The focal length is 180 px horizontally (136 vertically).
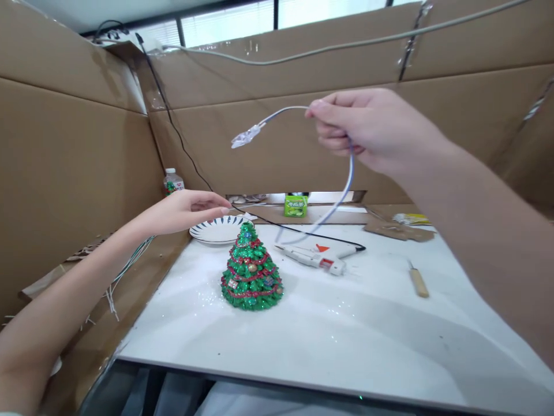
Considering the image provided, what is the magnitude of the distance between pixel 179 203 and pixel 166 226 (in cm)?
4.0

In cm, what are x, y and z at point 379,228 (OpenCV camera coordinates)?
(24.8, 7.2, 54.7)

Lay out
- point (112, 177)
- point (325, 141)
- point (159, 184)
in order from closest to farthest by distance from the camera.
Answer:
point (325, 141)
point (112, 177)
point (159, 184)

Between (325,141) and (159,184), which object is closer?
(325,141)

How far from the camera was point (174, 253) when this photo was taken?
0.38m

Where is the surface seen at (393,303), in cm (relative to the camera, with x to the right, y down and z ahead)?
(16.0, 18.4, 31.0)

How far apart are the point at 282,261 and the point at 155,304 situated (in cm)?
25.3

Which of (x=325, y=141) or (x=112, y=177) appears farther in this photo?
(x=112, y=177)

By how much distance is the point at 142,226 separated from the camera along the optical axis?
169 mm

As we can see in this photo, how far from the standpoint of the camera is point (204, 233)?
473 mm

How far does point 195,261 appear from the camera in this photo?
0.36m

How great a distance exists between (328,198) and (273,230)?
0.34 m

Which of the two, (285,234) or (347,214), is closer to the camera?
(285,234)

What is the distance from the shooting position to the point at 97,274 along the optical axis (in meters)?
0.15

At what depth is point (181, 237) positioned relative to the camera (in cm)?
43.7

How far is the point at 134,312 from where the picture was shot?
0.23 meters

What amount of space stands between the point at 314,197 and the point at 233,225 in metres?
0.36

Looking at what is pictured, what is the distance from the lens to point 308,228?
0.54 m

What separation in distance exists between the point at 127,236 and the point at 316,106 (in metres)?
0.26

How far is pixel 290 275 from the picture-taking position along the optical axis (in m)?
0.35

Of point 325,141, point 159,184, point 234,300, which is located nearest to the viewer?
point 325,141

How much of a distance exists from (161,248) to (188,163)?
1.317 ft

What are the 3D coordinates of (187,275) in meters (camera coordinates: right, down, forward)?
(-0.173, 0.177, 0.321)
